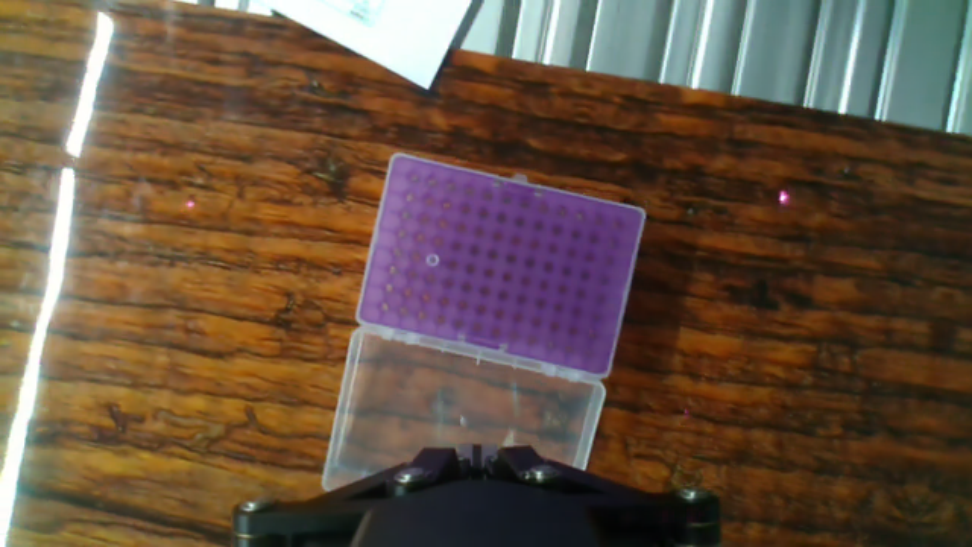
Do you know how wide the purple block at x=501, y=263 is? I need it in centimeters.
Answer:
Approximately 7.8 centimeters.
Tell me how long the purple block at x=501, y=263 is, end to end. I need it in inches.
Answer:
Approximately 4.8 inches.
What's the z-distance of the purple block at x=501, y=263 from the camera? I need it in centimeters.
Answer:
Approximately 32.0 centimeters.
